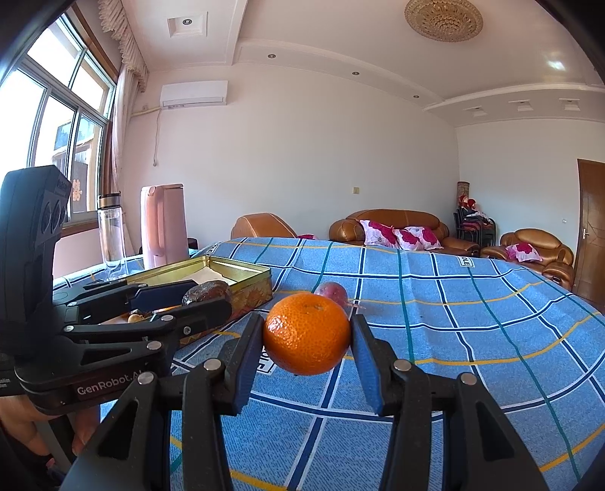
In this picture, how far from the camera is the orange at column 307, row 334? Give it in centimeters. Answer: Approximately 10.0 centimeters
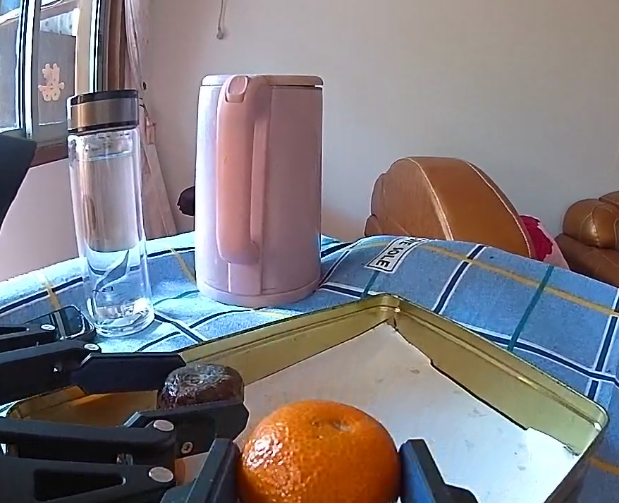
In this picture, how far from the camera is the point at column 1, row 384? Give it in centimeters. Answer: Approximately 13.1 centimeters
